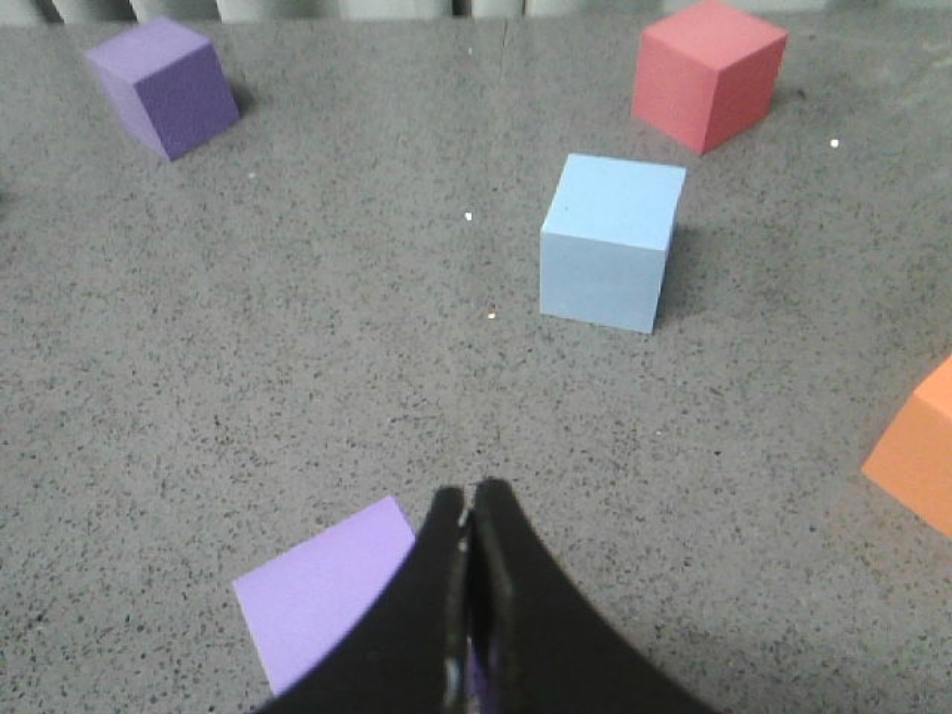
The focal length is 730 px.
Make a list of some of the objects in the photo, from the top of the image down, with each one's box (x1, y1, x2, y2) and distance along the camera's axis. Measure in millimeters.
1. red cube: [632, 0, 788, 153], 423 mm
2. purple cube: [86, 18, 239, 161], 463 mm
3. light blue cube: [540, 155, 686, 333], 345 mm
4. orange cube: [863, 357, 952, 537], 295 mm

